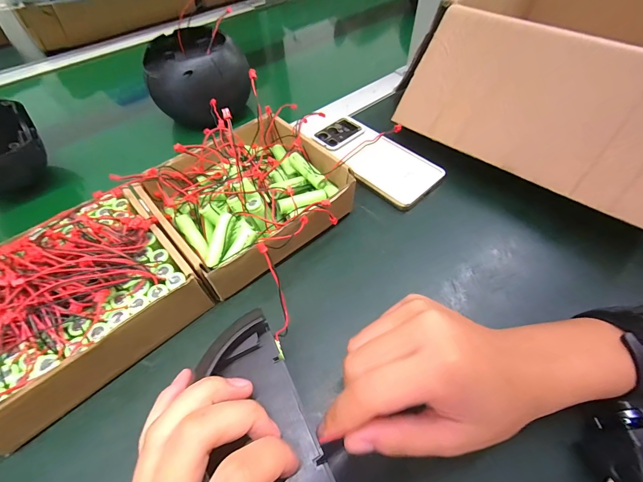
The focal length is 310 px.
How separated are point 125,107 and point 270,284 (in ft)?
2.104

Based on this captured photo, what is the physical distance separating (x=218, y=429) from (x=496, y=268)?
269mm

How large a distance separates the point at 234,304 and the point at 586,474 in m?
0.275

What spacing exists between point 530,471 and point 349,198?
247mm

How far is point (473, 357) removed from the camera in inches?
5.94

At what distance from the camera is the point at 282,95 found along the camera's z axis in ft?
2.901

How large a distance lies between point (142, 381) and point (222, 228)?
133mm

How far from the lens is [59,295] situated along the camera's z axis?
0.211 m

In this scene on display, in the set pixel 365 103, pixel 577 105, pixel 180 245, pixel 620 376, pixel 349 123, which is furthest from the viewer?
pixel 365 103

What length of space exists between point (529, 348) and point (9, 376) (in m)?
0.319

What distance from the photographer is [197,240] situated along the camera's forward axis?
0.281 m

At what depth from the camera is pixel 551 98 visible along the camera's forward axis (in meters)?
0.301

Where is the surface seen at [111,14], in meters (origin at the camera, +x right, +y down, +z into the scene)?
(-0.395, -0.428, 0.585)

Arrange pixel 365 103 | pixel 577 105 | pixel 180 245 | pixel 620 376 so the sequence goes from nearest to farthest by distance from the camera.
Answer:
1. pixel 620 376
2. pixel 180 245
3. pixel 577 105
4. pixel 365 103

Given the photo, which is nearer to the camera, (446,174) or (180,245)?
(180,245)

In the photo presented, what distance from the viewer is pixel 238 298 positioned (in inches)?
11.04

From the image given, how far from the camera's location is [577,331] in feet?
0.651

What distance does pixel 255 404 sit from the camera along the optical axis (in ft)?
0.482

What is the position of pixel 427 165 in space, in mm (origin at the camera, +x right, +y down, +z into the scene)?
(123, -88, 361)

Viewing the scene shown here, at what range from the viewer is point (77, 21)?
559mm

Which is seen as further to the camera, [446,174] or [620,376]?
[446,174]

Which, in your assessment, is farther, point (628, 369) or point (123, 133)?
point (123, 133)

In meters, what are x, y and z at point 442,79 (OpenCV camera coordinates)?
(0.134, -0.180, 0.345)
